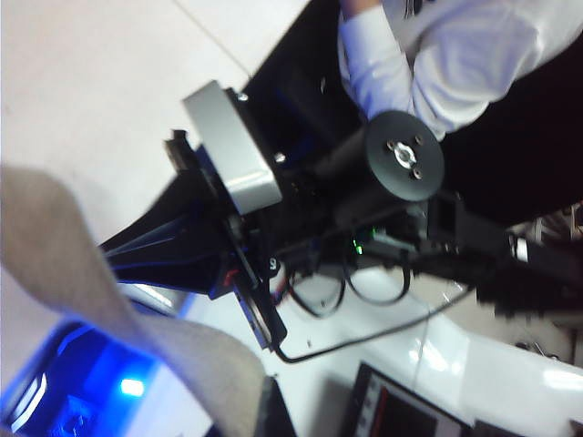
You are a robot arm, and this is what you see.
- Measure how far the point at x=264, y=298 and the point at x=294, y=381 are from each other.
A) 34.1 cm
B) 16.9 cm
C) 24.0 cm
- C
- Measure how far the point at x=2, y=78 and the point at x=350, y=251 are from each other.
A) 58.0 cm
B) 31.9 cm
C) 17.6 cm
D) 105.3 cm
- B
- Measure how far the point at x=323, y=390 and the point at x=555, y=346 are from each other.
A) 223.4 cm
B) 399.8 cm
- A
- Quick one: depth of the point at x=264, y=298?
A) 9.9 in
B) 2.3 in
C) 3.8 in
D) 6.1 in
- A
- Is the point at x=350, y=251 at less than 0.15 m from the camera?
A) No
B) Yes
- A
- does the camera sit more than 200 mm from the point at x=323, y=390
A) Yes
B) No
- A
